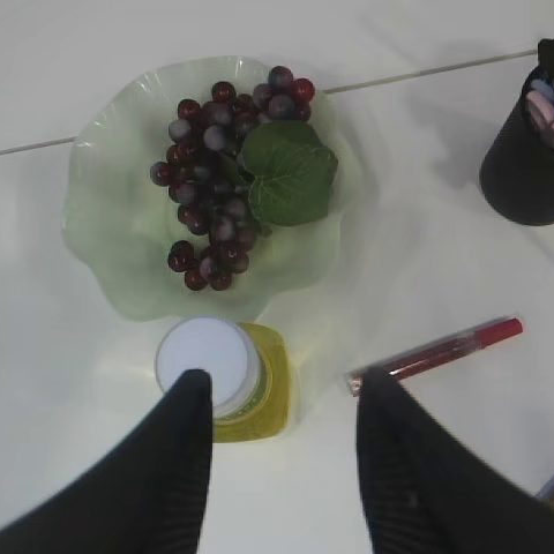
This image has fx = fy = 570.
Which side of the image has the green plate at (122, 227) in it, right or left?
left
Turning the picture 90 degrees anticlockwise into portrait, which half would hold the green plate at (122, 227), the top or bottom?
bottom
